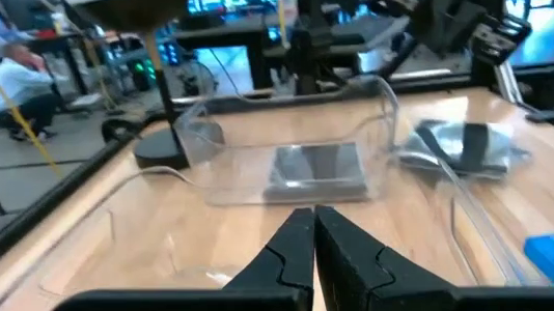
The camera is separated from the spot at pixel <100, 101> by 389.7 cm.
The camera is separated from the spot at pixel <52, 190> by 48.4 cm.
The spot at pixel <418, 137> lies at a distance from the spot at pixel <400, 7> of about 18.0 cm.
By my estimate, the spot at pixel <193, 192> is 46.0 cm from the camera.
Along the camera's viewing axis, the spot at pixel <98, 7> is 42.6 cm out.
Along the camera's viewing axis, the spot at pixel <418, 137> is 48.3 cm out.
The actual distance between the spot at pixel <389, 272> and the spot at pixel <193, 192> is close to 42.1 cm.
The distance between the camera and the spot at pixel <400, 7> comes out to 41.1 cm.
